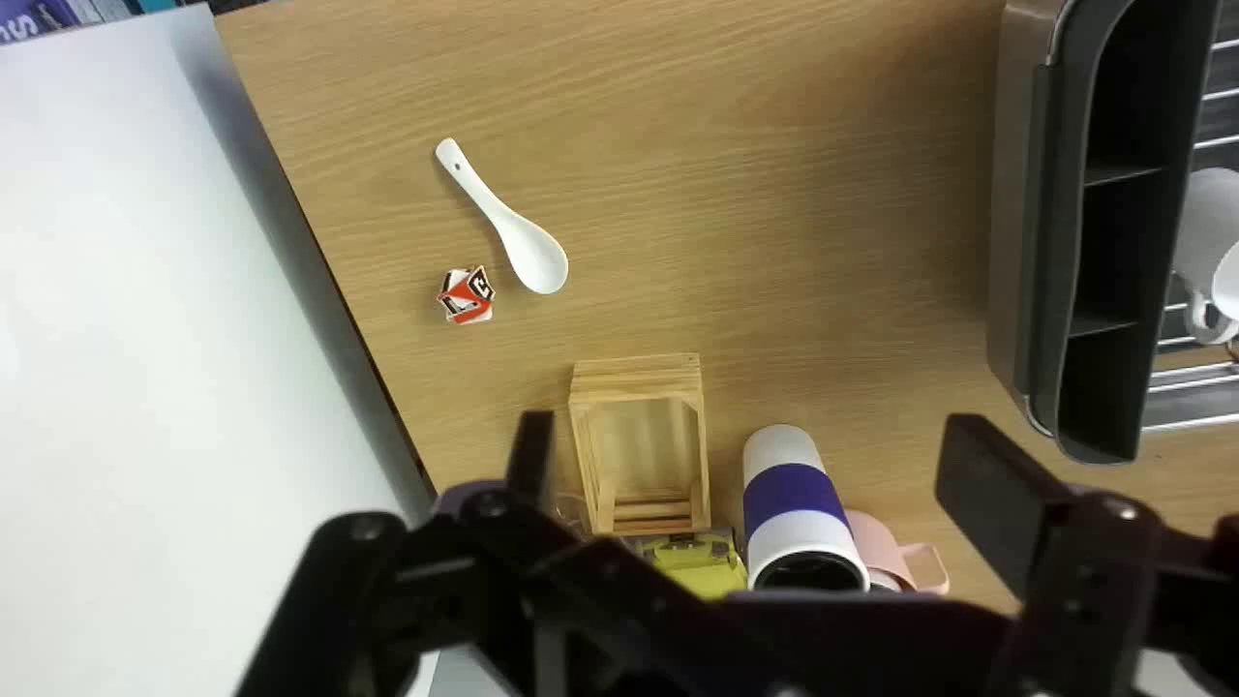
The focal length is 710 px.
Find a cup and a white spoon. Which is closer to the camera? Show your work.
Cup: pixel (1206, 253), depth ≈ 42.5 cm
White spoon: pixel (535, 253), depth ≈ 56.2 cm
Compare the depths: 42.5 < 56.2
Answer: cup
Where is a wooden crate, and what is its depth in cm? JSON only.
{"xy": [634, 398], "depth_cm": 59.4}
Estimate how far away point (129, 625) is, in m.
0.48
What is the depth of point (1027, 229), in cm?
43.0
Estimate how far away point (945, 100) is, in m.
0.50
